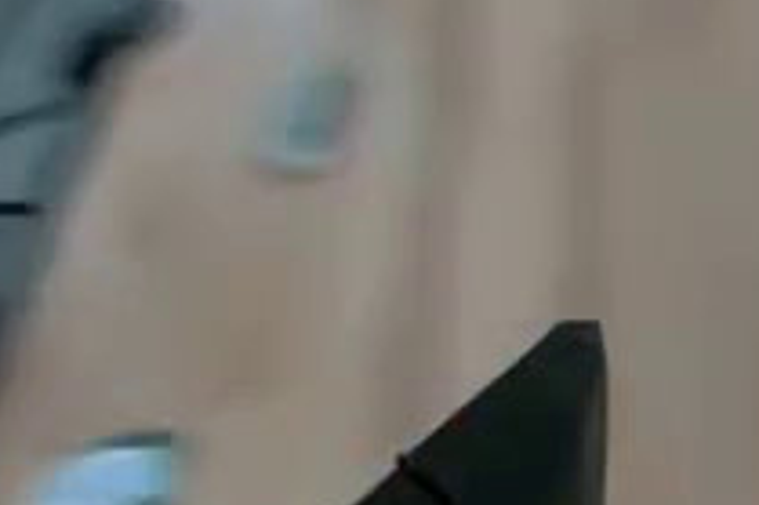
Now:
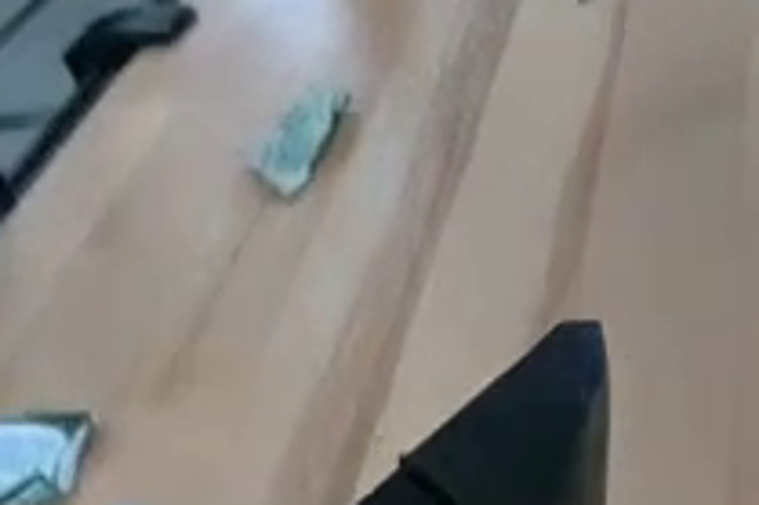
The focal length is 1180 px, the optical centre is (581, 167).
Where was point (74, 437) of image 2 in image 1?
[165, 456]
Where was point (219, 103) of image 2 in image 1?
[220, 91]
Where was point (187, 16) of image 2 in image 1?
[171, 8]
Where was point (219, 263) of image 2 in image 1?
[259, 254]
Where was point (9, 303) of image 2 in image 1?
[72, 333]
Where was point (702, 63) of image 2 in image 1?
out of view
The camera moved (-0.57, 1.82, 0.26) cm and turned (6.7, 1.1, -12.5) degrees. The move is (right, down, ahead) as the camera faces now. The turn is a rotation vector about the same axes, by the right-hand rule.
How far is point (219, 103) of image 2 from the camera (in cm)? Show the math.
In image 1: (220, 91)
Lens distortion: small
Corrected for the turn = (220, 91) rotated by (-6.7, -1.1, 12.5) degrees = (207, 149)
Disparity in y = 149 − 103 = 46 px
Pixels from centre = 149 − 167 = -18 px
Depth = (focal length × move down − pixels from centre × move ahead) ÷ disparity = (1180 × 1.82 − (-18) × 0.26) ÷ 46 = (2147.6 − (-4.68)) ÷ 46 = 2152.28 ÷ 46 = 46.8 cm
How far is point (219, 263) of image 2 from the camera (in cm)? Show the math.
In image 1: (259, 254)
Lens distortion: small
Corrected for the turn = (259, 254) rotated by (-6.7, -1.1, 12.5) degrees = (204, 318)
Disparity in y = 318 − 263 = 55 px
Pixels from centre = 318 − 167 = 151 px
Depth = (focal length × move down − pixels from centre × move ahead) ÷ disparity = (1180 × 1.82 − 151 × 0.26) ÷ 55 = (2147.6 − 39.26) ÷ 55 = 2108.34 ÷ 55 = 38.3 cm
